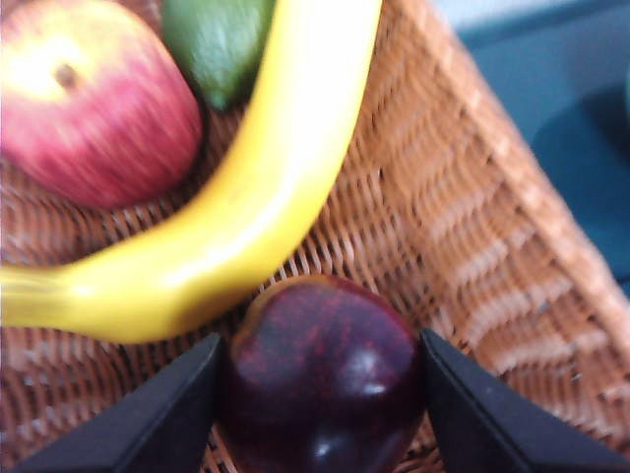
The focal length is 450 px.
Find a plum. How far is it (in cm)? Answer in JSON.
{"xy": [323, 373], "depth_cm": 9.4}
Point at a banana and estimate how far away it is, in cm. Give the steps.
Location: (246, 187)
Opposite edges: (73, 331), (374, 39)
Apparent span = √((374 − 73)² + (331 − 39)²) = 419 px
Actual span ≈ 14.5 cm
Distance from the camera = focal length × actual span / apparent span = 450 × 14.5 / 419 = 15.6 cm
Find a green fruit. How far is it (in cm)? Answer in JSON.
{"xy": [220, 44], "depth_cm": 17.5}
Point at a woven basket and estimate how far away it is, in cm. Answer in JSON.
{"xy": [472, 246], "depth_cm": 16.9}
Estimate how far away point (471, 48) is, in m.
0.242
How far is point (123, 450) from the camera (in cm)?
7.2
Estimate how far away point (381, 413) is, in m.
0.095
